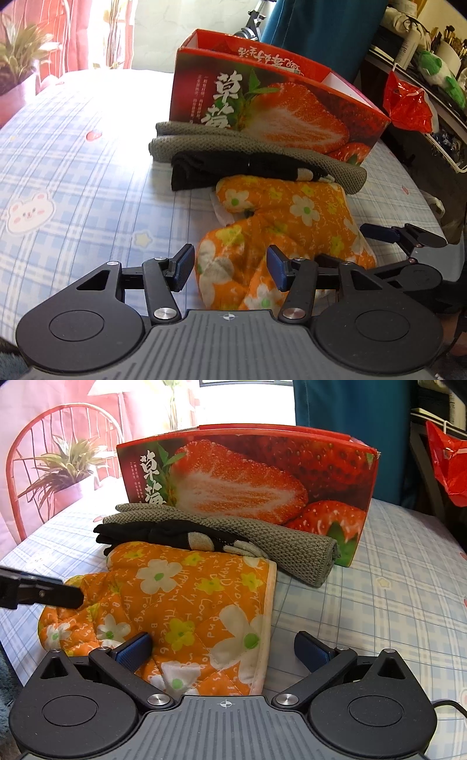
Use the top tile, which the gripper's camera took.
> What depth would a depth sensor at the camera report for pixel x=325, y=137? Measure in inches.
Looks like 10.8 inches.
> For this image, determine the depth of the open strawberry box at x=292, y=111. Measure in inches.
Somewhere near 9.6 inches.
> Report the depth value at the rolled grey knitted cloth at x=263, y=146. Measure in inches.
9.7 inches from the camera.
